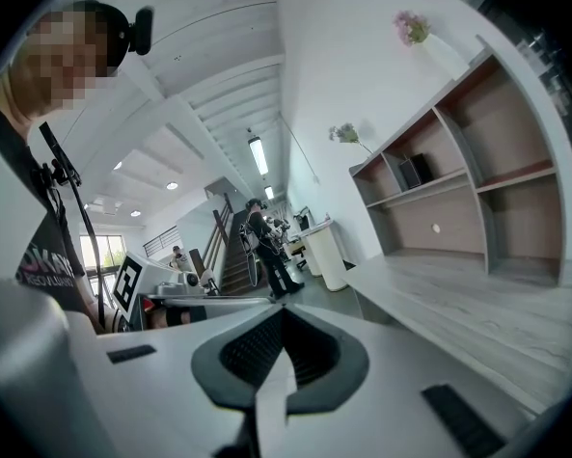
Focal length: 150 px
Input: What is the depth value of pixel column 290, row 147? I need it in feet. Reply in plain English.
Output: The camera sees pixel column 290, row 147 at a depth of 6.0 ft.
Input: How much distance separates the camera from pixel column 302, row 130? I need it in feet. Reply in plain English.
Output: The depth of pixel column 302, row 130 is 4.2 ft.
Input: What is the distance between the camera and pixel column 376, row 164? I need it in feet. Reply in plain English.
Output: The distance between the lens and pixel column 376, row 164 is 1.9 ft.
Input: As seen in the photo, which lies farther from the camera: pixel column 340, row 236 or pixel column 162, row 305? Reply in plain English.
Output: Of pixel column 340, row 236 and pixel column 162, row 305, the one with the larger depth is pixel column 340, row 236.
